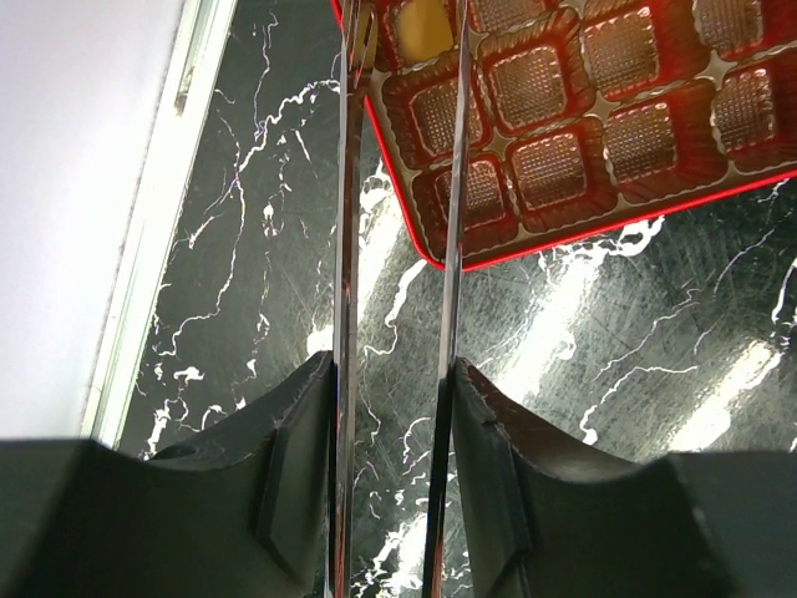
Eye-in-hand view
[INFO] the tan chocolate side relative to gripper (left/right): right
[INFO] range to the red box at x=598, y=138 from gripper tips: 6.5 inches
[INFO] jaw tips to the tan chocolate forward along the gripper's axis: 5.8 inches
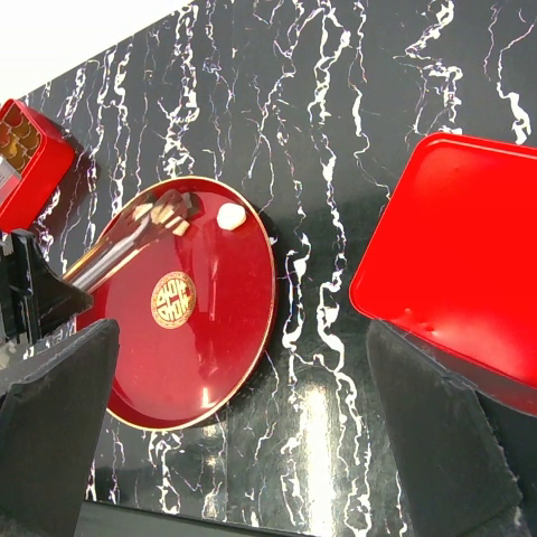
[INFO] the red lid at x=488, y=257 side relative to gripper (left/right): right
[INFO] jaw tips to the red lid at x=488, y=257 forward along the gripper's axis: 6.5 inches
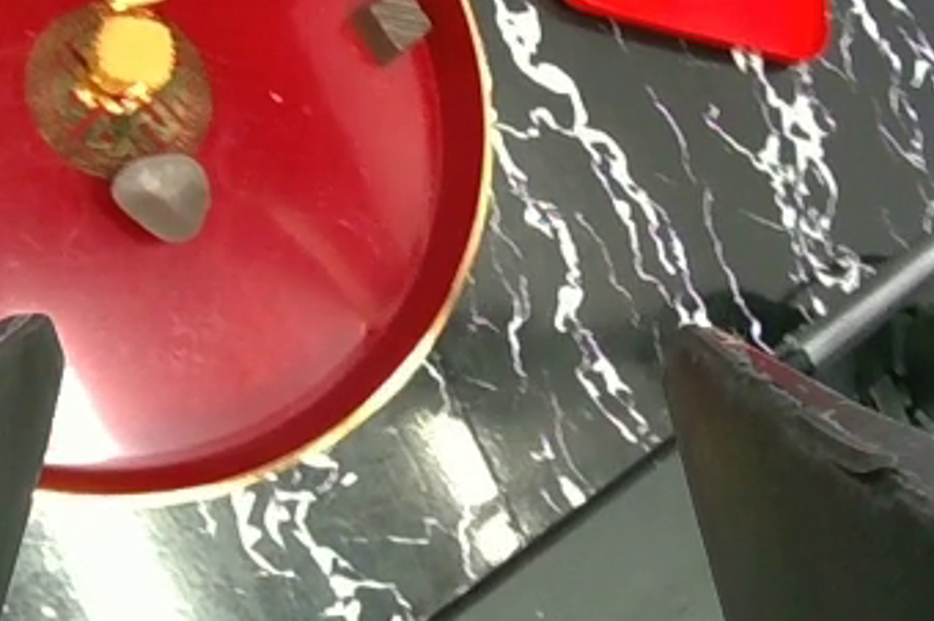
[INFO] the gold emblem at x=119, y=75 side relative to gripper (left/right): left
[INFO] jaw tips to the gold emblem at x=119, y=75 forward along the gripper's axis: 8.0 inches
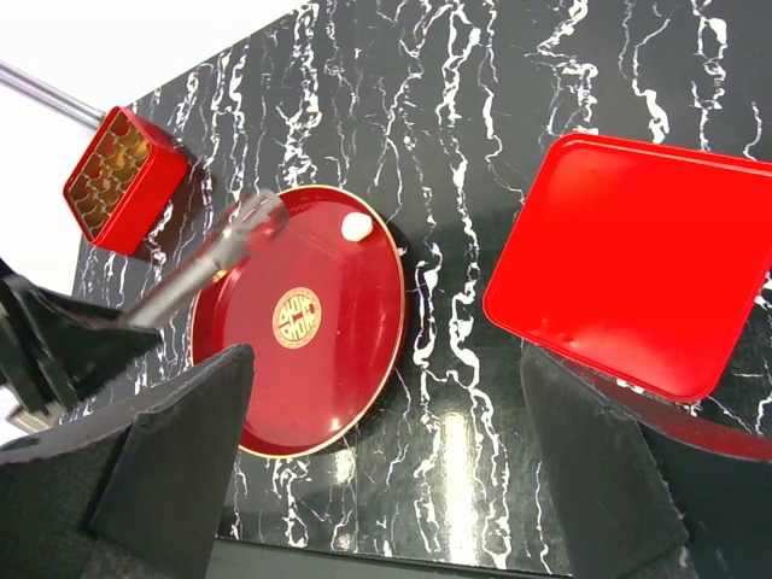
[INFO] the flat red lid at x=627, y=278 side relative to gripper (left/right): right
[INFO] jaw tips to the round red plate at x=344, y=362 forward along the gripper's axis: 7.1 inches
